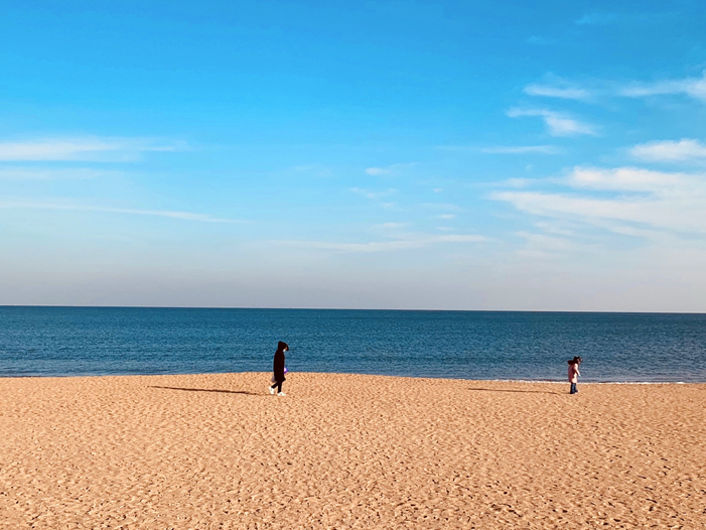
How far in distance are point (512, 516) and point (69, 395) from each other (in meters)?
17.7

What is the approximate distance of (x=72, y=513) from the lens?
10.4 m

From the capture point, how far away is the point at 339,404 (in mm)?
21430

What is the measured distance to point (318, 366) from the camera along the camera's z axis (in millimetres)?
46750

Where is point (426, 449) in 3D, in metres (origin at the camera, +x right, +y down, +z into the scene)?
(1.66, 4.17, 14.81)

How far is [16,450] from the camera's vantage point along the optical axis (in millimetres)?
14573

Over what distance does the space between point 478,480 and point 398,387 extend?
13864 millimetres

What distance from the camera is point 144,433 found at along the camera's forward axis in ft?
53.5

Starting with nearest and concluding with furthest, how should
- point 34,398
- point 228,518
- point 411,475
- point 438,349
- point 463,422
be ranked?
point 228,518, point 411,475, point 463,422, point 34,398, point 438,349

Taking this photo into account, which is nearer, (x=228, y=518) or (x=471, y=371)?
(x=228, y=518)

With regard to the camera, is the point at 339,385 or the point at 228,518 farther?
the point at 339,385

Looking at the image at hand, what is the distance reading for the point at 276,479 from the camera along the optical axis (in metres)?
12.3

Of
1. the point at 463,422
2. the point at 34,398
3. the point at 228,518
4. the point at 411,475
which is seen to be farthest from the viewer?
the point at 34,398

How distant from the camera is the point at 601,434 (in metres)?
16.4

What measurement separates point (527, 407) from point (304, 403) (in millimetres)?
7198

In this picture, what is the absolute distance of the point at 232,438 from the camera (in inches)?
622

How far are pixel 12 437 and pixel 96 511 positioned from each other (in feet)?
22.5

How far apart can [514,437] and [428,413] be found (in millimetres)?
4011

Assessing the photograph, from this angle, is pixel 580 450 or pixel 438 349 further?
pixel 438 349

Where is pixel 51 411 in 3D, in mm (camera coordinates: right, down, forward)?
(-8893, 4351, 19678)

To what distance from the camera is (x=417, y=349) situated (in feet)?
219

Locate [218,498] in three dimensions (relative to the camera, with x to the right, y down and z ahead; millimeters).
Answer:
(-2257, 3920, 11115)

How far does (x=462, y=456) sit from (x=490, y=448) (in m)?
1.09
